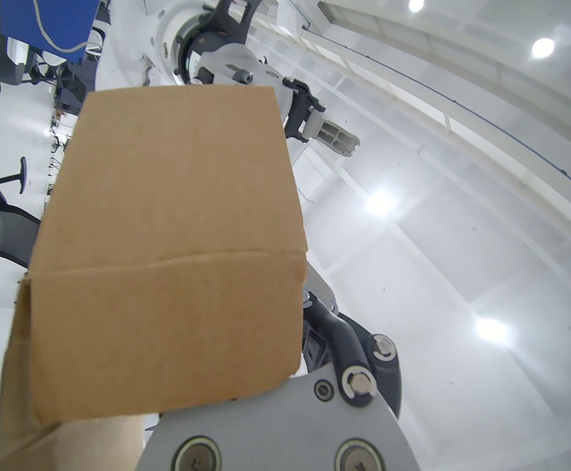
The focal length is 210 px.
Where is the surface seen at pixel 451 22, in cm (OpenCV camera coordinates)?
(278.6, -350.7, 297.4)

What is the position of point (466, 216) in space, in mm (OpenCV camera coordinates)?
(3268, -423, 3541)

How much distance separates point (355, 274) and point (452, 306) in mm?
1626

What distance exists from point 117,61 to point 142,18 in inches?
2.60

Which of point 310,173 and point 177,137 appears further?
point 310,173

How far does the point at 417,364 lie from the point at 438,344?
0.483m

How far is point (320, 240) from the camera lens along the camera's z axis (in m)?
4.711

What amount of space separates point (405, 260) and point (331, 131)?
431.5 centimetres

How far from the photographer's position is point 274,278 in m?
0.058

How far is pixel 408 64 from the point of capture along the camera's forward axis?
157.91 inches

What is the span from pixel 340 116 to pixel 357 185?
1867 millimetres

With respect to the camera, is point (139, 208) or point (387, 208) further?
point (387, 208)

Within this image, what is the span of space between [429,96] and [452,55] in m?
0.827

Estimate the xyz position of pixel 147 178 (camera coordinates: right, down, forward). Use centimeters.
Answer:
(-4.2, -2.0, 6.7)

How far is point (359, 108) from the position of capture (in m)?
4.756

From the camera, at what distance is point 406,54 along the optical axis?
4.065m

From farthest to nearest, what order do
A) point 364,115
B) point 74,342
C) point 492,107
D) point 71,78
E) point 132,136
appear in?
point 364,115 > point 492,107 > point 71,78 > point 132,136 > point 74,342

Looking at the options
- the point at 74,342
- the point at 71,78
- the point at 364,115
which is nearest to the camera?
the point at 74,342

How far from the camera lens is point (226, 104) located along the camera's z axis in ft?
0.272

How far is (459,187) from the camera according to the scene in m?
3.664

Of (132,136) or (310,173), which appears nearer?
(132,136)

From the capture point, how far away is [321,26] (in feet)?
17.061

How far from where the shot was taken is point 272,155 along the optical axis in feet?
0.243
